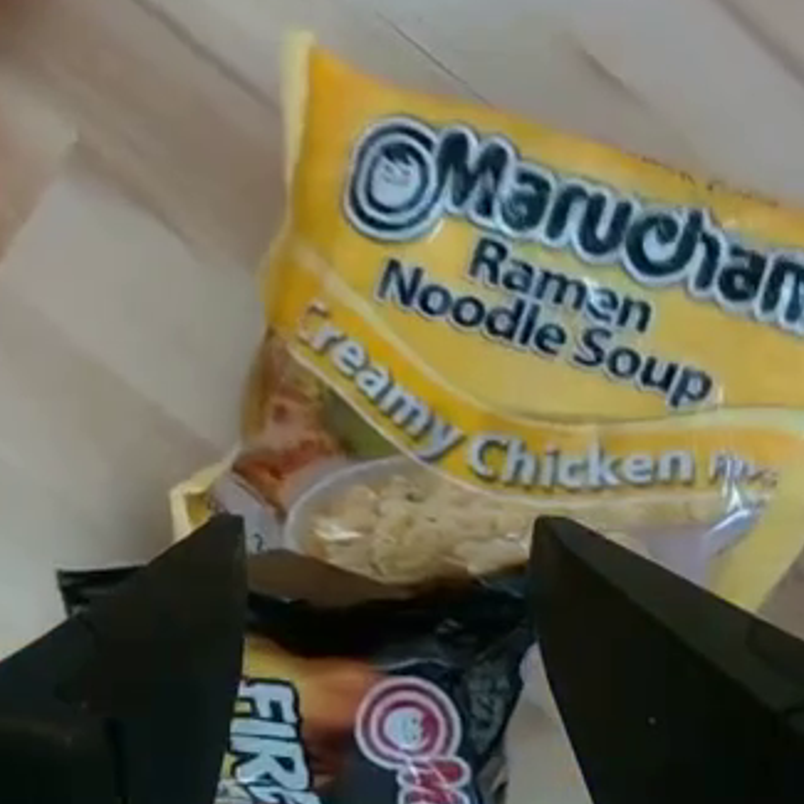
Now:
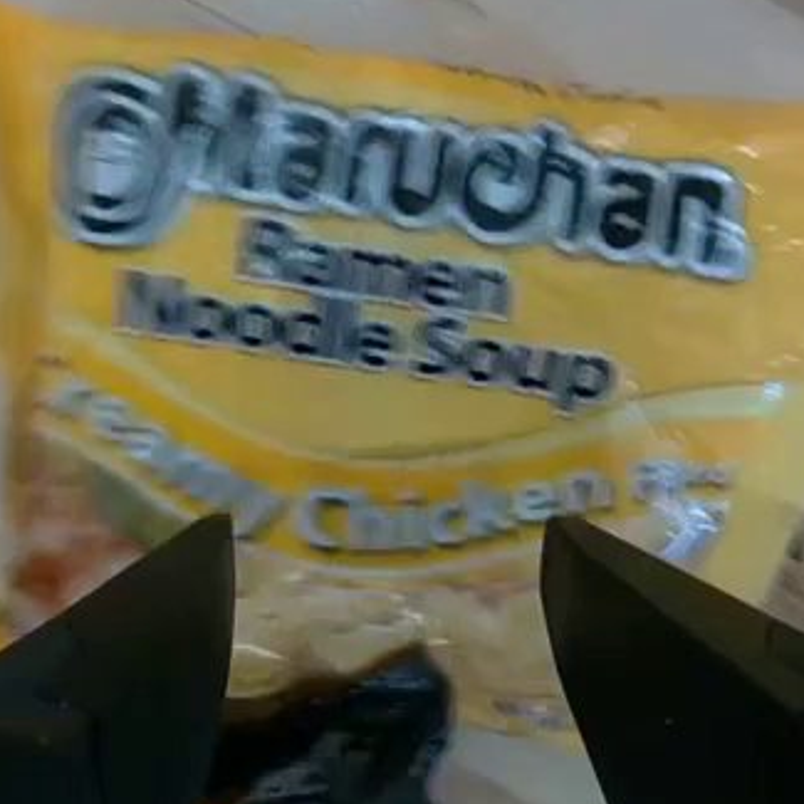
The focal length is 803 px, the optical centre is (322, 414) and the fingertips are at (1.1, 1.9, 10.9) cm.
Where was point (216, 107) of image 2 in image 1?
[473, 157]
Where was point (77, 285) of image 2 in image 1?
[351, 262]
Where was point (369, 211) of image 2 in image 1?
[564, 246]
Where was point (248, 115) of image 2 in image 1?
[494, 166]
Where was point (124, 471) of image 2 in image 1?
[351, 398]
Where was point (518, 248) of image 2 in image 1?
[662, 289]
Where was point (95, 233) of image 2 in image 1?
[372, 229]
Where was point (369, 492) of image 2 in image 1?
[523, 441]
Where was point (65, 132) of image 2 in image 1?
[368, 156]
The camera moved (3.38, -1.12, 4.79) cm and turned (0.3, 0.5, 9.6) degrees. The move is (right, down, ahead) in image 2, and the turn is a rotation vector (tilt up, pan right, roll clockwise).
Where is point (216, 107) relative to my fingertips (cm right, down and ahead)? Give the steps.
In image 1: (473, 157)
Lens distortion: small
With the camera's turn undone = (473, 157) rotated by (-0.3, -0.5, -9.6) degrees = (421, 141)
Parallax in x = 421 - 216 = 205 px
Pixels from centre = 421 - 322 = 99 px
Depth = (focal length * move right - pixels from centre * move ahead) / parallax = (803 * 3.38 - 99 * 4.79) / 205 = (2714.14 - 474.21) / 205 = 2239.93 / 205 = 10.9 cm
Right of the camera = (x - centre x) * depth / focal length = (216 - 322) * 10.9 / 803 = -1.4 cm
Down from the camera = (y - centre y) * depth / focal length = (107 - 414) * 10.9 / 803 = -4.2 cm
Offset = (right, down, depth) - fingertips = (-1.4, -4.2, 10.9) - (1.1, 1.9, 10.9) = (-2.5, -6.1, 0.0) cm
Between the fingers? no
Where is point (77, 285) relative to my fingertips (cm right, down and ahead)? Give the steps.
In image 1: (351, 262)
Lens distortion: small
With the camera's turn undone = (351, 262) rotated by (-0.3, -0.5, -9.6) degrees = (319, 264)
Parallax in x = 319 - 77 = 242 px
Pixels from centre = 319 - 322 = -3 px
Depth = (focal length * move right - pixels from centre * move ahead) / parallax = (803 * 3.38 - (-3) * 4.79) / 242 = (2714.14 - (-14.37)) / 242 = 2728.51 / 242 = 11.3 cm
Right of the camera = (x - centre x) * depth / focal length = (77 - 322) * 11.3 / 803 = -3.4 cm
Down from the camera = (y - centre y) * depth / focal length = (285 - 414) * 11.3 / 803 = -1.8 cm
Offset = (right, down, depth) - fingertips = (-3.4, -1.8, 11.3) - (1.1, 1.9, 10.9) = (-4.5, -3.7, 0.4) cm
Between the fingers? no
